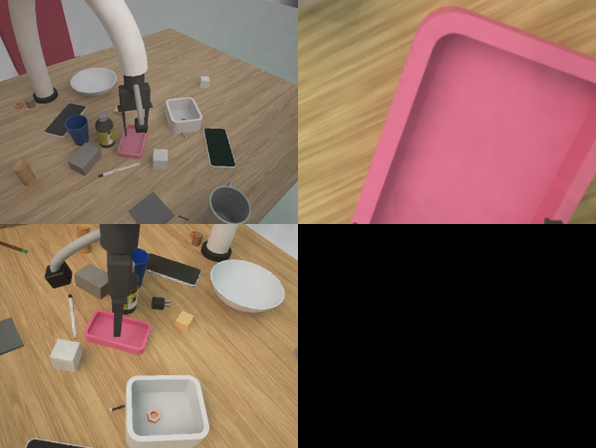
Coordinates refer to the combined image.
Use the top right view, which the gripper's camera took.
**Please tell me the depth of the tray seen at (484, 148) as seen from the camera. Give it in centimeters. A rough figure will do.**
Approximately 16 cm.

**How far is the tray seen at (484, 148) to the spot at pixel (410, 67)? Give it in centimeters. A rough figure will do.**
Approximately 5 cm.

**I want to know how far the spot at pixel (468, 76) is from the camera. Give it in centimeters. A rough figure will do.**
Approximately 15 cm.

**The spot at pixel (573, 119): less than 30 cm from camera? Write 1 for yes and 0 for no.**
1

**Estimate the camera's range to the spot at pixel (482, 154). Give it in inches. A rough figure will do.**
Approximately 6 in.

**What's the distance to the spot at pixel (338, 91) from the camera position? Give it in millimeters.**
Approximately 155 mm.

